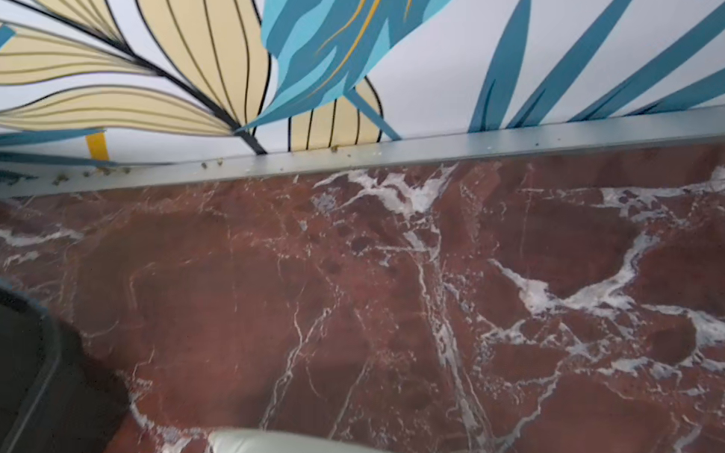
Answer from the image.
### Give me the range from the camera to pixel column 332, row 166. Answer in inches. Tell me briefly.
I'd say 16.7 inches.

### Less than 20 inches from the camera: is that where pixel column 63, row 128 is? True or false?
True

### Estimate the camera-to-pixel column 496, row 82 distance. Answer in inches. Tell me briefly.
Pixel column 496, row 82 sits about 15.8 inches away.

